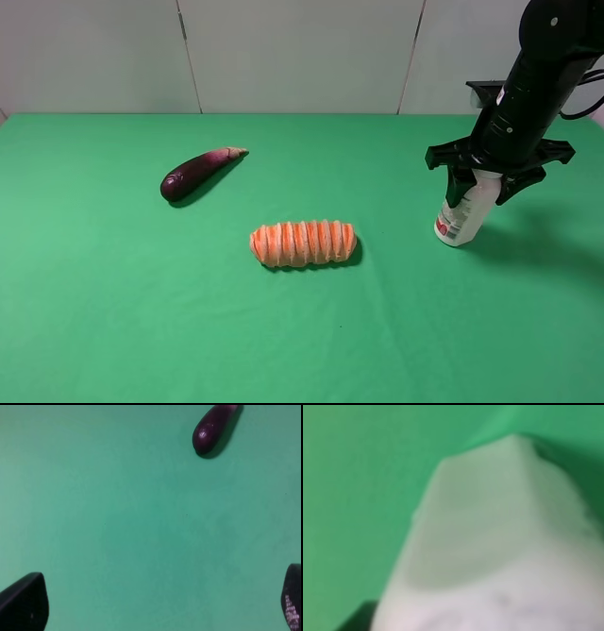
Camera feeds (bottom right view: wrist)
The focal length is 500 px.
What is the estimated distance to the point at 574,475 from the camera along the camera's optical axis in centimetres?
19.2

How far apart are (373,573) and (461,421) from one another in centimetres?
7.4

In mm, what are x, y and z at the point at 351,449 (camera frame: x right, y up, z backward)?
(-39, 26, -195)

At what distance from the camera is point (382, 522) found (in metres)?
0.204

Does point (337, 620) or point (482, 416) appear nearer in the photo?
point (482, 416)

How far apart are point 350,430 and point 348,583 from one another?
2.55 inches

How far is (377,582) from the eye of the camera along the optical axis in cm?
21.4

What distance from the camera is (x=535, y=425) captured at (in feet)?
0.612

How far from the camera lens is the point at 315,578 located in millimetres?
215

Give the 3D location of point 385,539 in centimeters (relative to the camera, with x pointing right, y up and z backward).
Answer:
(-2.7, -0.9, -20.7)

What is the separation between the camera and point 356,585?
0.215 metres

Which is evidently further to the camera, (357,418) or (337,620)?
(337,620)

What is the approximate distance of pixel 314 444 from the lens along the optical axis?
0.640ft

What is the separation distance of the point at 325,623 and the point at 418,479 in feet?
0.251

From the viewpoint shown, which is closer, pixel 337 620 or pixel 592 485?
pixel 592 485

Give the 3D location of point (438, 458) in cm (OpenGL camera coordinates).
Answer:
(-0.6, 2.3, -19.3)

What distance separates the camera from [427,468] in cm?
19.5

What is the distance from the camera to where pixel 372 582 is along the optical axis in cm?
21.4

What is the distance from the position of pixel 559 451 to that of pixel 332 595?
112 mm

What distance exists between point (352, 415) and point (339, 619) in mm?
88
